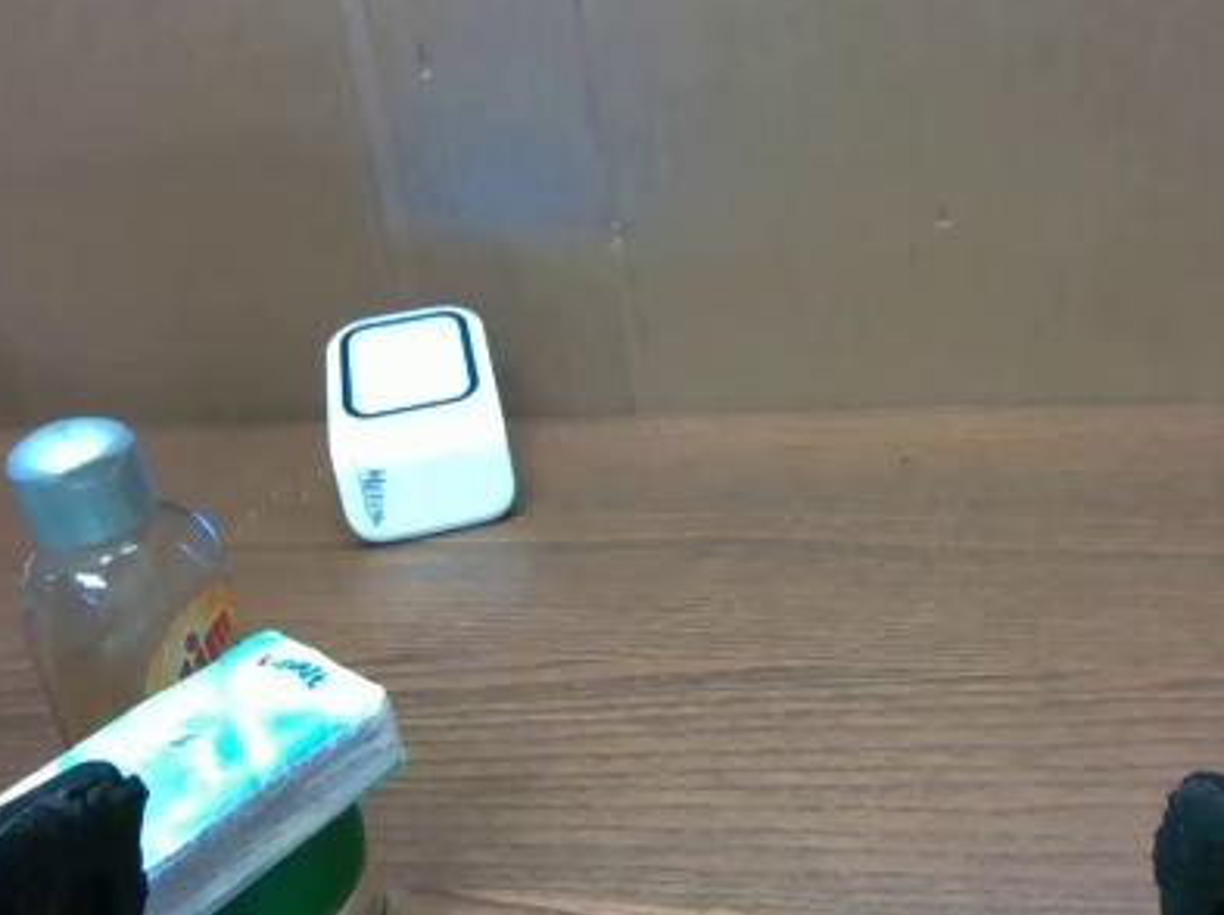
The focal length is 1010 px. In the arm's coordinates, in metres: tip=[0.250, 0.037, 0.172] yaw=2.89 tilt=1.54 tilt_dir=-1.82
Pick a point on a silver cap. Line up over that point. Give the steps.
Silver cap: pixel (79, 474)
Spot straight below the gripper: below the image
Error right in the image: about -0.156 m
Error up in the image: about 0.155 m
Image right, in the arm's axes = (cos(yaw), sin(yaw)) = (cos(2.89), sin(2.89)) = (-0.969, 0.249)
Image up, in the arm's axes = (-sin(yaw), cos(yaw)) = (-0.249, -0.969)
Move = error right * image right + error up * image up = -0.156 * (-0.969, 0.249) + 0.155 * (-0.249, -0.969) = (0.113, -0.189) m
Goal = tip + move = (0.250, 0.037) + (0.113, -0.189) = (0.363, -0.152) m
Length of the move = sqrt(0.113^2 + (-0.189)^2) = 0.220 m
Already lined up (within 0.02 m)? 0.220 >= 0.02, so no
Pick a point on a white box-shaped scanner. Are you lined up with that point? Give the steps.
White box-shaped scanner: pixel (418, 449)
Spot straight below the gripper: below the image
Error right in the image: about -0.150 m
Error up in the image: about 0.394 m
Image right, in the arm's axes = (cos(yaw), sin(yaw)) = (cos(2.89), sin(2.89)) = (-0.969, 0.249)
Image up, in the arm's axes = (-sin(yaw), cos(yaw)) = (-0.249, -0.969)
Move = error right * image right + error up * image up = -0.150 * (-0.969, 0.249) + 0.394 * (-0.249, -0.969) = (0.047, -0.419) m
Goal = tip + move = (0.250, 0.037) + (0.047, -0.419) = (0.297, -0.382) m
Length of the move = sqrt(0.047^2 + (-0.419)^2) = 0.422 m
Lined up (within 0.02 m)? 0.422 >= 0.02, so no
